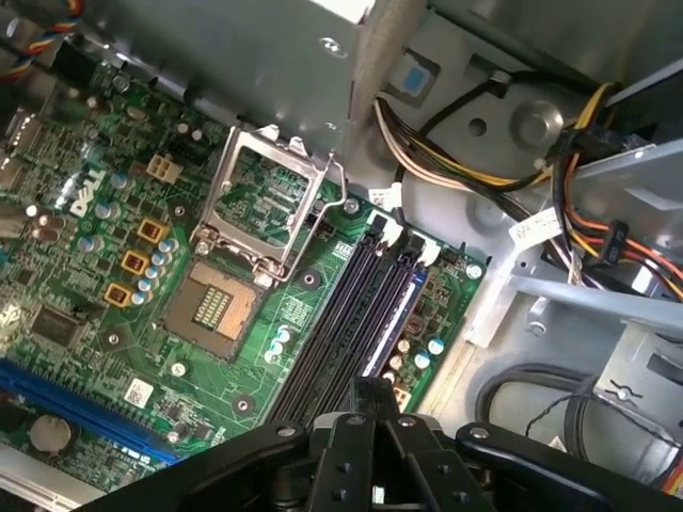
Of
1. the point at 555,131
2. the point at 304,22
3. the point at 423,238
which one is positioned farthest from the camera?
the point at 555,131

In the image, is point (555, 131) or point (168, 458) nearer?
point (168, 458)

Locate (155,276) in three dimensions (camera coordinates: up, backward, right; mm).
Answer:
(-8, -210, -93)

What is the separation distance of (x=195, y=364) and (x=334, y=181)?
12.0 centimetres

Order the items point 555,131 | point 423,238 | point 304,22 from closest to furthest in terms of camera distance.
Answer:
point 304,22, point 423,238, point 555,131

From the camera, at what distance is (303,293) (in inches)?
8.65

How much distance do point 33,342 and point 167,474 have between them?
18.2cm

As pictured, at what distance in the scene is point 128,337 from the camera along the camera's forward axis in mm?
219

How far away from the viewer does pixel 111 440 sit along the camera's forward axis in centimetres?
21.0

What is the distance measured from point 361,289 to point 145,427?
13.5 cm

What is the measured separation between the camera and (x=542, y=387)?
23.9 cm

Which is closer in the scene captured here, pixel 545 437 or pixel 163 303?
pixel 163 303

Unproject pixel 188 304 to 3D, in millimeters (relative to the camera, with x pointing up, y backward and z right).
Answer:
(-23, -216, -79)

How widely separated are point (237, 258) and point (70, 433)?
124mm

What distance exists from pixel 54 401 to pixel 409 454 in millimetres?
197

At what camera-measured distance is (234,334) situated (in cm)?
21.7

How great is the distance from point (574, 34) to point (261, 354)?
0.22 m

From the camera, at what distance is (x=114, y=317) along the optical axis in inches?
8.59

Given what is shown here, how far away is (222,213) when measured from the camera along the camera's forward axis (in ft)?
0.71

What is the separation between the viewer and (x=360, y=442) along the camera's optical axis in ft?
0.32

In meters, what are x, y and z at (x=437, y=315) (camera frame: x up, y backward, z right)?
(-0.029, -0.222, 0.050)

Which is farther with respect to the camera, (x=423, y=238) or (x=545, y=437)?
(x=545, y=437)

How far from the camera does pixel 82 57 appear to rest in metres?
0.20
